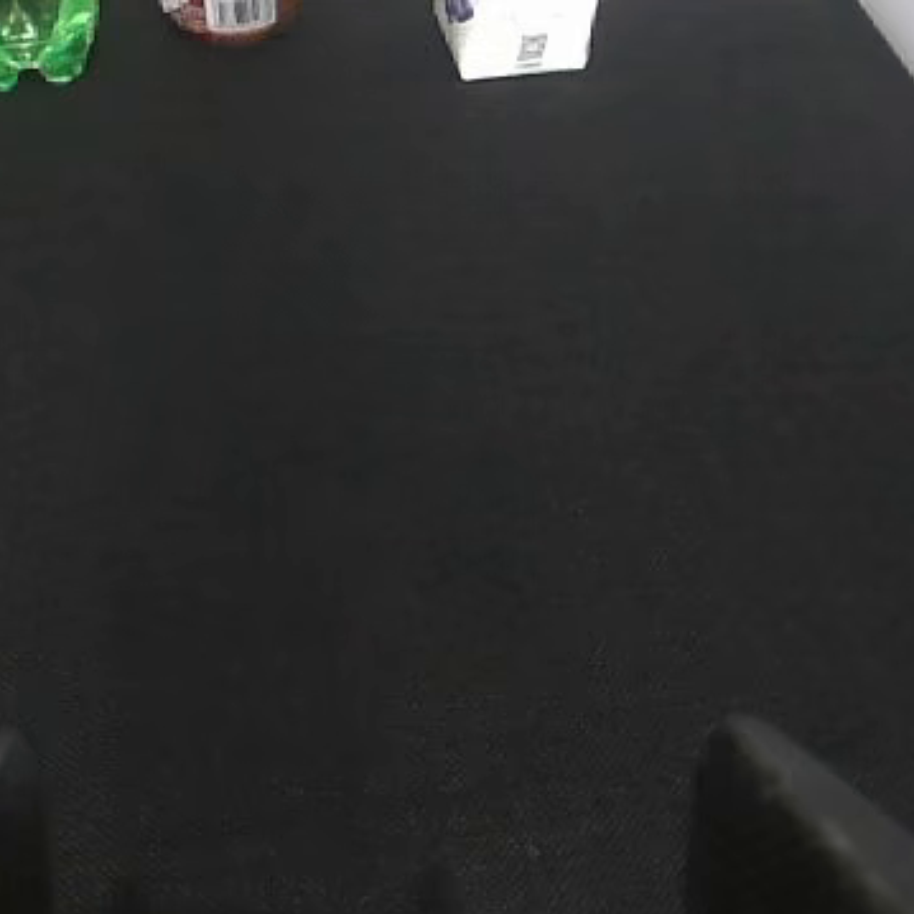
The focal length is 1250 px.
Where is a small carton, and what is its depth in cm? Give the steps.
Location: (518, 49)
Endpoints: (449, 40), (589, 40)
Apparent size = 589 − 449 = 140 px
Physical size ≈ 5.1 cm
Depth = focal length × physical size ÷ apparent size = 1250 × 5.1 ÷ 140 = 45.5 cm
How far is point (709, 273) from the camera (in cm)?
39.5
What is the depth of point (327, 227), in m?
0.403
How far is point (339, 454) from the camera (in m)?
0.347
